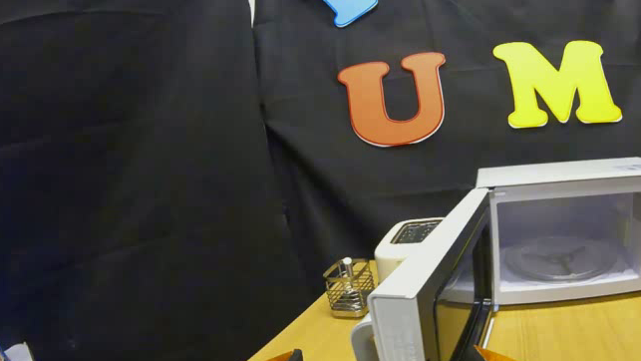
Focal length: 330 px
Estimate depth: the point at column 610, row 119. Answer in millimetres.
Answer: 568 millimetres
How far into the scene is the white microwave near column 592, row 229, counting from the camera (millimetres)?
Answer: 460 millimetres
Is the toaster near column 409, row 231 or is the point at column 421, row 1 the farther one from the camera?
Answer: the point at column 421, row 1
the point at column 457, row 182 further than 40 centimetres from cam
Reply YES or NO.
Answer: YES
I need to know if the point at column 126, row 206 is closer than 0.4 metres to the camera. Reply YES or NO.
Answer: NO
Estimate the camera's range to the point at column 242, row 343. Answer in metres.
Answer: 0.809 metres
